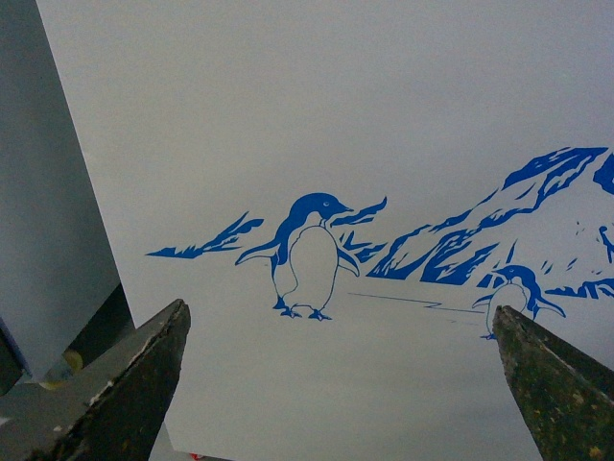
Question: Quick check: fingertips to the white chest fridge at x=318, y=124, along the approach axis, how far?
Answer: Approx. 7.5 inches.

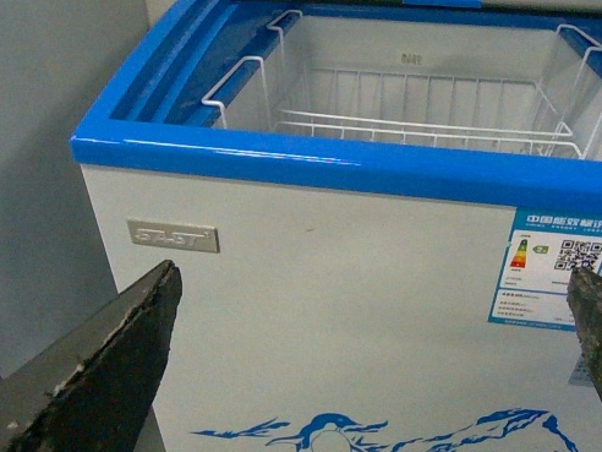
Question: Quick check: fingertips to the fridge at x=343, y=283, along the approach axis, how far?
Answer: Approx. 8.0 inches.

